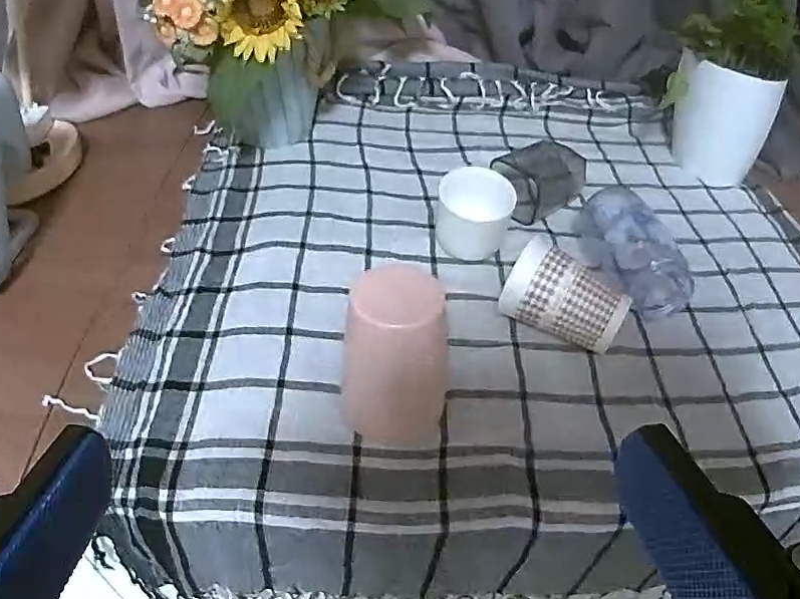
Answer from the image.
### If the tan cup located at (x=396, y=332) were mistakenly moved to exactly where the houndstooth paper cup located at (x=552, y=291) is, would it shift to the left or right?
right

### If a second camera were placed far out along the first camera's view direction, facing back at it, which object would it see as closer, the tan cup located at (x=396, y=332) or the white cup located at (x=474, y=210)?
the white cup

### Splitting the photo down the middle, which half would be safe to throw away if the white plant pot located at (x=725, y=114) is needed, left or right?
left

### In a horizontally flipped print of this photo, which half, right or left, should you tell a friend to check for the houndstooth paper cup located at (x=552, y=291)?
left

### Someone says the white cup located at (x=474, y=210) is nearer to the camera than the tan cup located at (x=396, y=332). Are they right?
no

